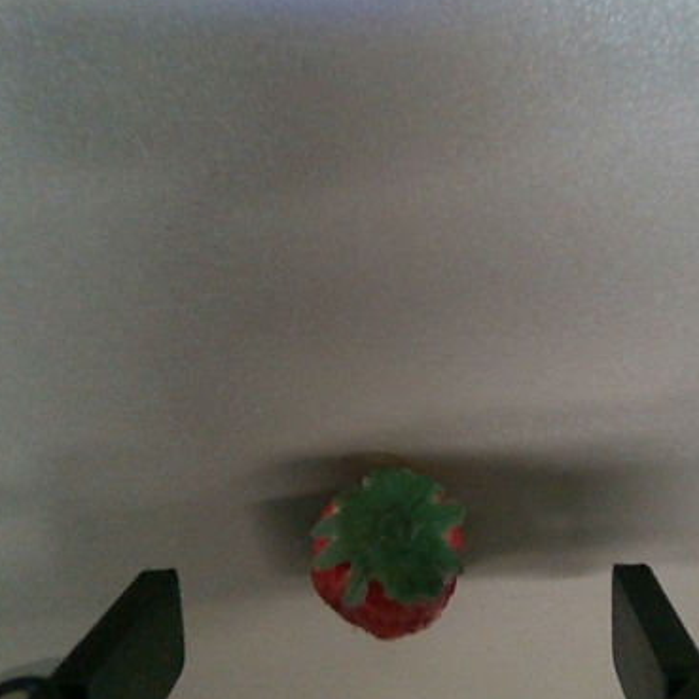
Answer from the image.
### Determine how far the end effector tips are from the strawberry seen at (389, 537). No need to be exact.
It measures 3 cm.

